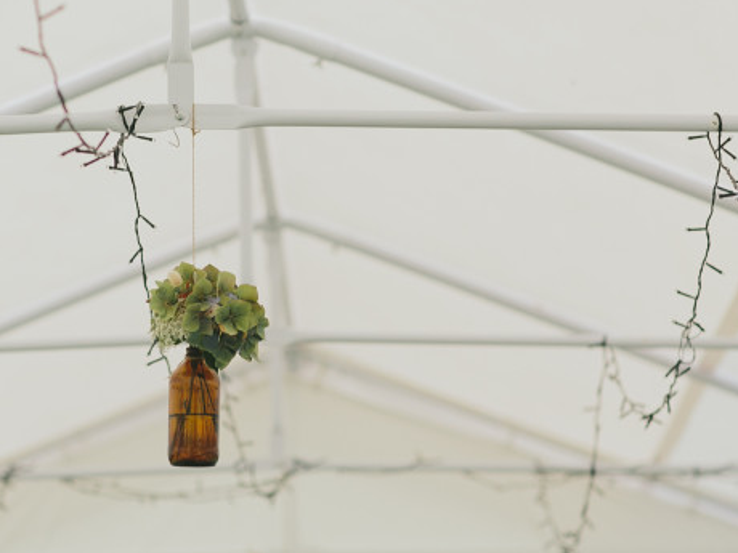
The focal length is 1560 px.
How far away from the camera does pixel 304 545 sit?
339 inches

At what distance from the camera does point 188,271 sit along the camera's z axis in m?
3.77

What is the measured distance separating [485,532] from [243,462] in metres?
1.88

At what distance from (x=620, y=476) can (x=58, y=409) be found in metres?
3.12

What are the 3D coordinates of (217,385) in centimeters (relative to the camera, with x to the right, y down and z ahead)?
(-37, 27, 383)

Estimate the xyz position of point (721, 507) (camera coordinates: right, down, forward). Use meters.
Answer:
(1.89, 1.25, 8.60)

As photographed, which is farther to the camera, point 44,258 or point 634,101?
point 44,258

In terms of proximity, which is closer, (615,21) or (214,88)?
(615,21)

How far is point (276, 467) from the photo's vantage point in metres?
7.38

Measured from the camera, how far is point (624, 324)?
6785mm

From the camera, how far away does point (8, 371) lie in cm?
732

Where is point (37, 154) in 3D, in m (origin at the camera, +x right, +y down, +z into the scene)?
(-1.19, -0.44, 5.57)

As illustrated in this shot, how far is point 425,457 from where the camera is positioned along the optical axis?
891cm

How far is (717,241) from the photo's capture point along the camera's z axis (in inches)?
224

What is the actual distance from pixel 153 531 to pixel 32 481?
75 cm

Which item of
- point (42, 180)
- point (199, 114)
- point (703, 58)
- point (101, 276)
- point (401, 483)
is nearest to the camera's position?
point (199, 114)

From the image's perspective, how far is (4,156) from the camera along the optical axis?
5492 millimetres

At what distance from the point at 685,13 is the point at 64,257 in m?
2.99

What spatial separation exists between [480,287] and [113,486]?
2852 mm

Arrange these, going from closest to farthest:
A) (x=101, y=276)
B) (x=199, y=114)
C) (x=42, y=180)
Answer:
(x=199, y=114)
(x=42, y=180)
(x=101, y=276)

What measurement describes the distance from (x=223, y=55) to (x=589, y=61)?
4.75 ft

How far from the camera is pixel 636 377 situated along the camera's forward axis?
23.5 feet

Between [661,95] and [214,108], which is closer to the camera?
[214,108]
